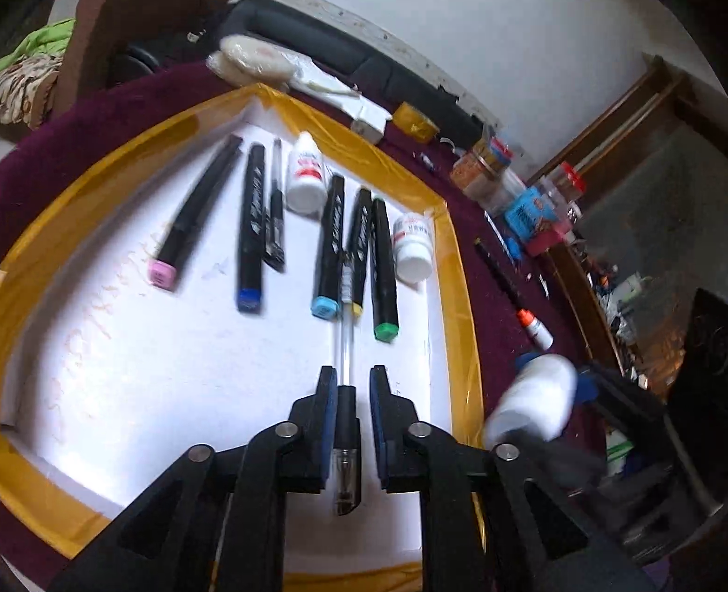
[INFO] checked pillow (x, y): No checked pillow in this image
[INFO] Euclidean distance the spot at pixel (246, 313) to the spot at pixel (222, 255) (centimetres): 4
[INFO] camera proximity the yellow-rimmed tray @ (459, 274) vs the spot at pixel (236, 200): spot at pixel (236, 200)
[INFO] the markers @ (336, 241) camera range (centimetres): 18
